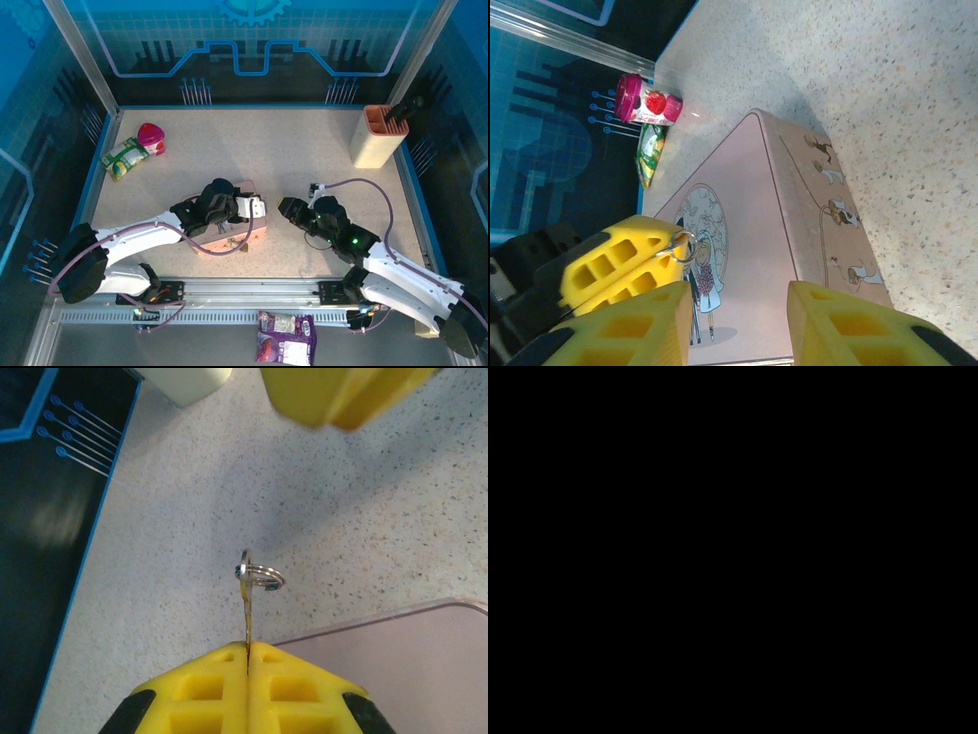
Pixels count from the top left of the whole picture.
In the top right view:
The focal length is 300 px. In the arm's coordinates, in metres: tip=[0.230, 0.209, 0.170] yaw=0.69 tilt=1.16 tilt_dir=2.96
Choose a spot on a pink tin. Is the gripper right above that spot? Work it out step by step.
Pink tin: pixel (795, 198)
Where the gripper would land: (960, 287)
Gap right in the image ≈ -0.057 m
Gap up in the image ≈ 0.059 m
Image right, in the arm's axes = (cos(yaw), sin(yaw)) = (cos(0.69), sin(0.69)) = (0.771, 0.637)
Image up, in the arm's axes = (-sin(yaw), cos(yaw)) = (-0.637, 0.771)
Move = gap right * image right + gap up * image up = -0.057 * (0.771, 0.637) + 0.059 * (-0.637, 0.771) = (-0.082, 0.009) m
Target = tip + move = (0.230, 0.209) + (-0.082, 0.009) = (0.148, 0.218) m
Distance to move = sqrt((-0.082)^2 + 0.009^2) = 0.082 m
Lined up (within 0.02 m)? 0.082 >= 0.02, so no
